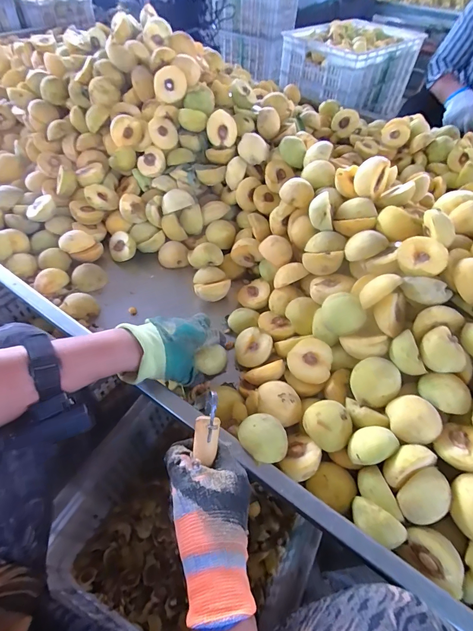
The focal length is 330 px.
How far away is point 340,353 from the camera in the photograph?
0.489 m

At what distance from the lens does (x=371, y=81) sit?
50.47 inches

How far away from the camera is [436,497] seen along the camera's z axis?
0.345m

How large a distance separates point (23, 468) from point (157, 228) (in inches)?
18.22

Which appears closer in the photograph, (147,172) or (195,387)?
(195,387)

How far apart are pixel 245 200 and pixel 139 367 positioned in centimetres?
41.9

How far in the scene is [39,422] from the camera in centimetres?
32.8

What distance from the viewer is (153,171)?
67.0cm

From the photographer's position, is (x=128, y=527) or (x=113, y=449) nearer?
(x=113, y=449)

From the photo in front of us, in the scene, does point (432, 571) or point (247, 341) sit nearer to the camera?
point (432, 571)

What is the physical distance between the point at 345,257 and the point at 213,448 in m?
0.343

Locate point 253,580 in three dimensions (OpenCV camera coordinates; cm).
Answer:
(2.8, 43.8, 55.3)

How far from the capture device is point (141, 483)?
2.140 ft

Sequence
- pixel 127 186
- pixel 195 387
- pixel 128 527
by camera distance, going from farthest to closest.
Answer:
pixel 127 186, pixel 128 527, pixel 195 387

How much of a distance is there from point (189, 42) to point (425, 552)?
3.272 feet

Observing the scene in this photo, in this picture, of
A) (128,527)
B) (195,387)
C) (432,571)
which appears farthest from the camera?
(128,527)

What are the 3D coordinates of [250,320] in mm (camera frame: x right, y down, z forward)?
(22, 7, 552)

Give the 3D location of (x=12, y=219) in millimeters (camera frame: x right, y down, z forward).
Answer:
(-433, -185, 646)

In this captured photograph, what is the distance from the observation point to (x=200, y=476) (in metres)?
0.300

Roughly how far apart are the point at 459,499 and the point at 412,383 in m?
0.142

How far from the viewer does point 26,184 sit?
70.6 cm

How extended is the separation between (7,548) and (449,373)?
526 mm

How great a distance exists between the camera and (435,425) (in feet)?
1.268
